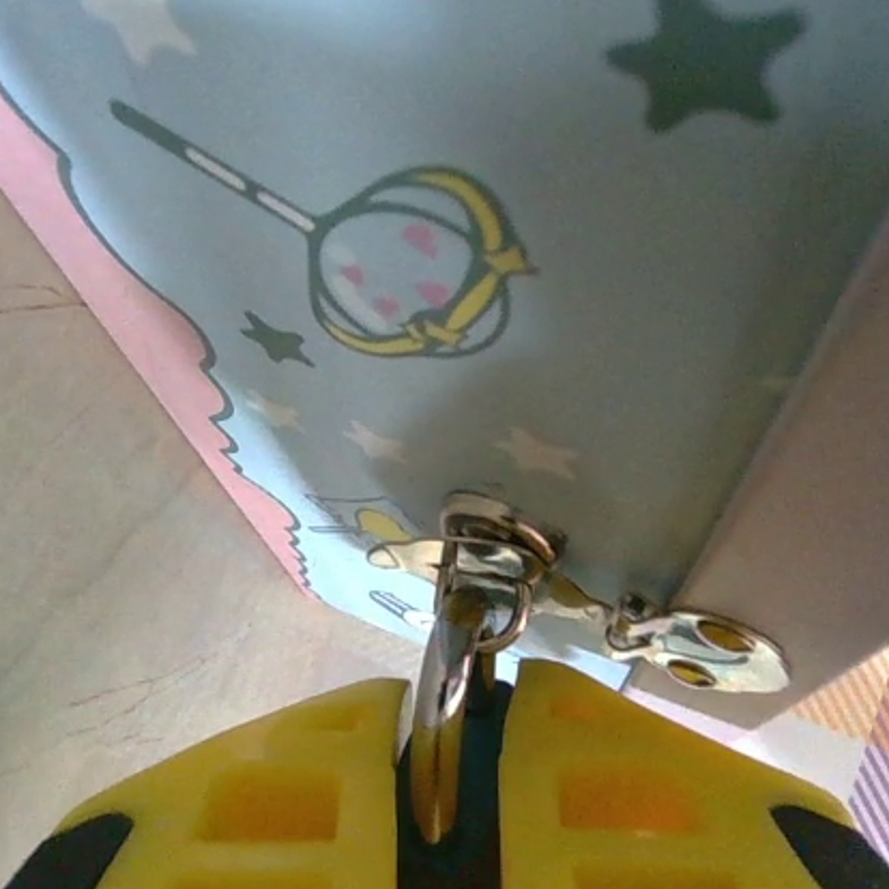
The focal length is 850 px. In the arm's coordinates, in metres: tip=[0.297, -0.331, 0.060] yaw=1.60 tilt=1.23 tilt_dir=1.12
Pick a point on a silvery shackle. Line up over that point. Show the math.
Silvery shackle: at (445, 707)
Where the gripper would land: (128, 589)
Gap right in the image ≈ -0.005 m, ignoring height (the point only appears right of the landing spot because of the viewpoint)
Gap up in the image ≈ 0.019 m, ignoring height (the point only appears below the landing spot because of the viewpoint)
Image right, in the arm's axes = (cos(yaw), sin(yaw)) = (cos(1.60), sin(1.60)) = (-0.029, 1.000)
Image up, in the arm's axes = (-sin(yaw), cos(yaw)) = (-1.000, -0.029)
Move = gap right × image right + gap up × image up = -0.005 × (-0.029, 1.000) + 0.019 × (-1.000, -0.029) = (-0.019, -0.006) m
Target = tip + move = (0.297, -0.331) + (-0.019, -0.006) = (0.278, -0.337) m
Distance to move = √((-0.019)² + (-0.006)²) = 0.01992 m
Lined up before the move (within 0.02 m)? 0.01992 < 0.02, so yes
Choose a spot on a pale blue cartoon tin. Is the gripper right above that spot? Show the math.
Pale blue cartoon tin: at (514, 202)
Where the gripper would land: (128, 589)
Gap right in the image ≈ 0.007 m
Gap up in the image ≈ 0.066 m
Image right, in the arm's axes = (cos(yaw), sin(yaw)) = (cos(1.60), sin(1.60)) = (-0.029, 1.000)
Image up, in the arm's axes = (-sin(yaw), cos(yaw)) = (-1.000, -0.029)
Move = gap right × image right + gap up × image up = 0.007 × (-0.029, 1.000) + 0.066 × (-1.000, -0.029) = (-0.066, 0.005) m
Target = tip + move = (0.297, -0.331) + (-0.066, 0.005) = (0.231, -0.326) m
Distance to move = √((-0.066)² + 0.005²) = 0.066 m
Lined up (within 0.02 m)? 0.066 ≥ 0.02, so no
